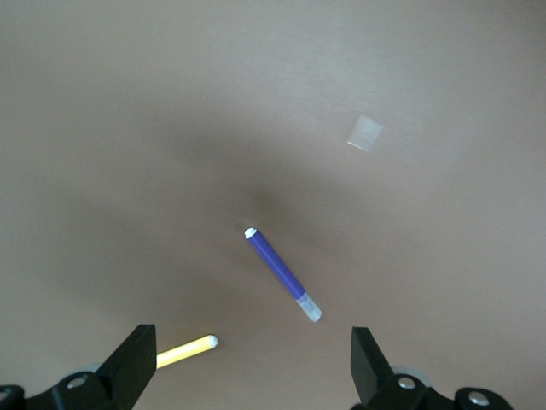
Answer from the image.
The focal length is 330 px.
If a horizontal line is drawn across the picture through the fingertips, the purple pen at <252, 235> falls above it.
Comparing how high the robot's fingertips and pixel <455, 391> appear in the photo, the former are higher.
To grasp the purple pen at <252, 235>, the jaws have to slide left.
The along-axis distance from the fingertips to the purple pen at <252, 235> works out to 7.9 in.
